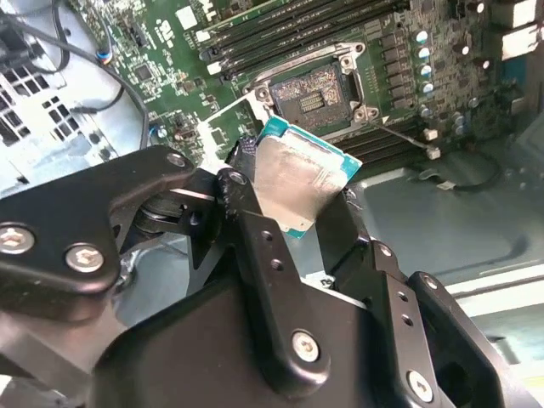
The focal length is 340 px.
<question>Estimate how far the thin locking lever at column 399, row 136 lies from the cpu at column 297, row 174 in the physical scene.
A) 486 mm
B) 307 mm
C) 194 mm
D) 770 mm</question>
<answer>C</answer>
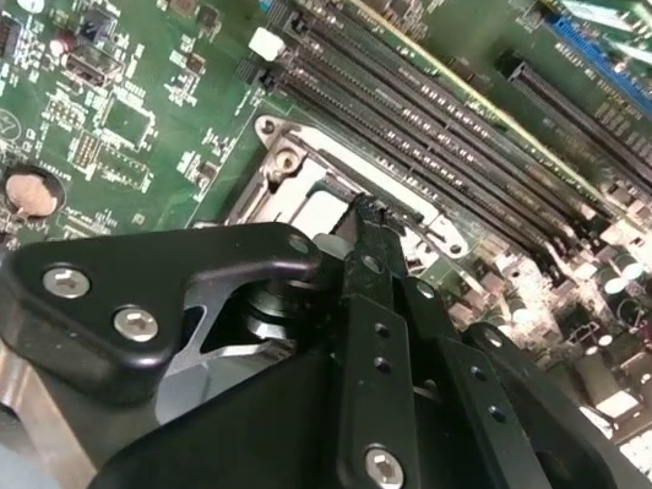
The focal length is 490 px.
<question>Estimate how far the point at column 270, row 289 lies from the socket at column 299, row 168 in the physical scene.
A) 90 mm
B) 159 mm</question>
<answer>A</answer>
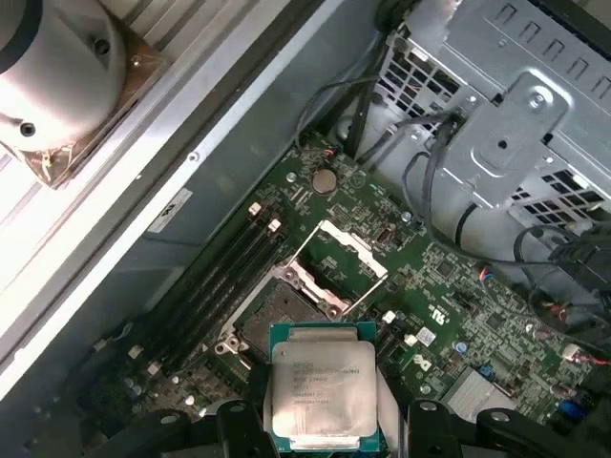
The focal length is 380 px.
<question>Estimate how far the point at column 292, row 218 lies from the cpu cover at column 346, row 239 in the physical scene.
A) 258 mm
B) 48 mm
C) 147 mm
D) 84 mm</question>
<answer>B</answer>
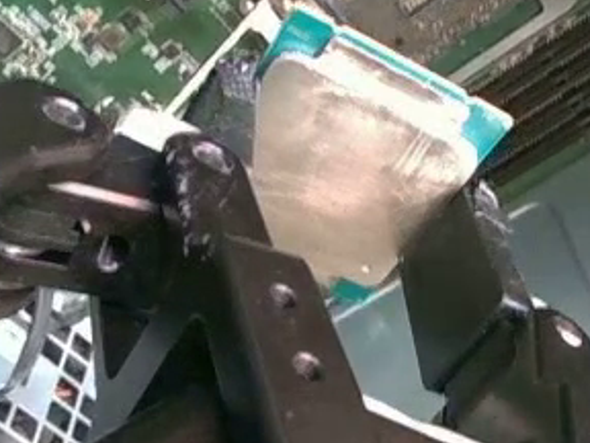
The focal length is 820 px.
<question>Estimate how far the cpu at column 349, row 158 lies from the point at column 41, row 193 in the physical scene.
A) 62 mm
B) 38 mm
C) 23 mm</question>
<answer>A</answer>
